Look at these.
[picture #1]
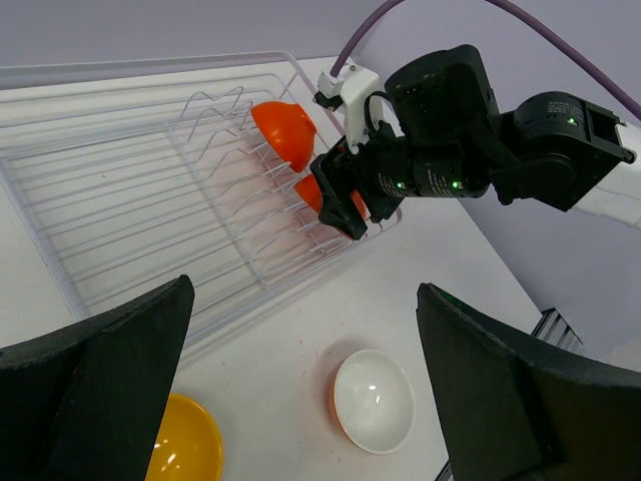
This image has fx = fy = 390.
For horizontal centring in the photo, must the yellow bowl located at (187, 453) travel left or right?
Right
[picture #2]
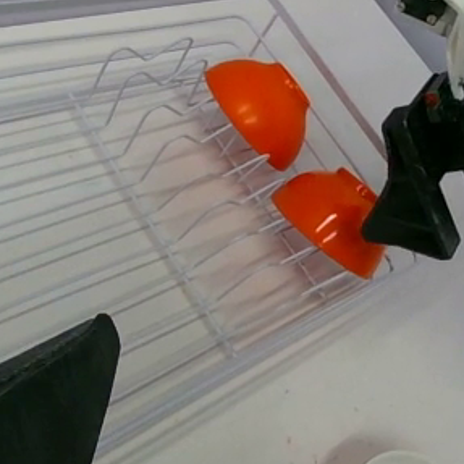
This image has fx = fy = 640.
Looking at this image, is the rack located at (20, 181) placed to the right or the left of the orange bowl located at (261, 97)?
Left
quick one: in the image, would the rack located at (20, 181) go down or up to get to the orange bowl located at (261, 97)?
Up
